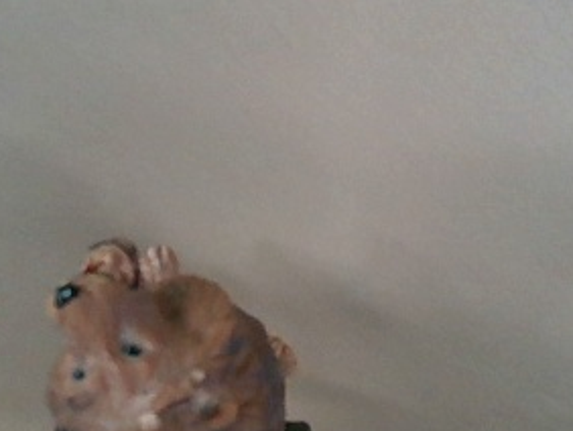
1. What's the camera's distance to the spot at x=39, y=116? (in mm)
204 mm.
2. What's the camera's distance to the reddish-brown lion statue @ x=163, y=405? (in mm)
103 mm.
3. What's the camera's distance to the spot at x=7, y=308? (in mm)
218 mm.
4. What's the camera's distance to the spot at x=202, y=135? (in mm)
200 mm.
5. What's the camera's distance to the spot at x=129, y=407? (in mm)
103 mm.
